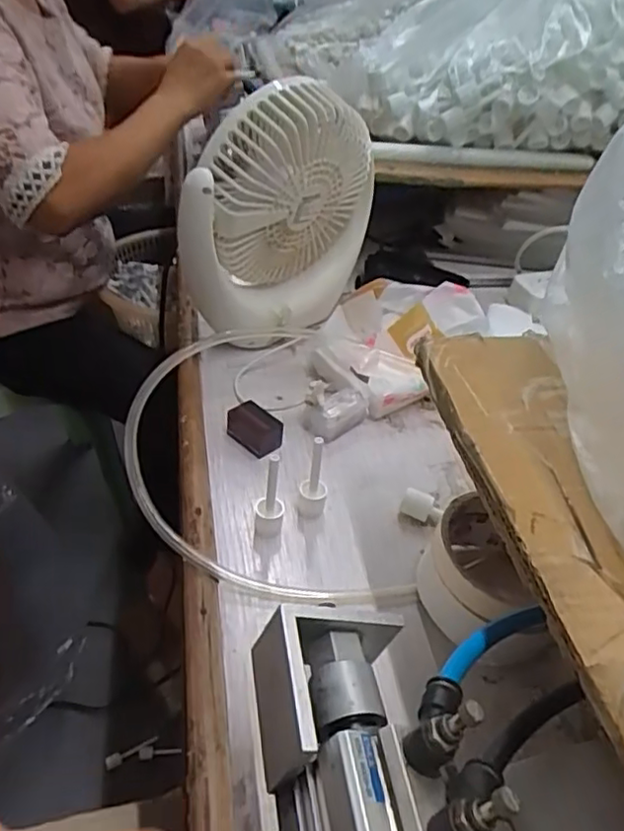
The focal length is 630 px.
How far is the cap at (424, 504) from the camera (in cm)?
43.0
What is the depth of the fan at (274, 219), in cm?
54.1
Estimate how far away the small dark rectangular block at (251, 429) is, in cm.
47.8
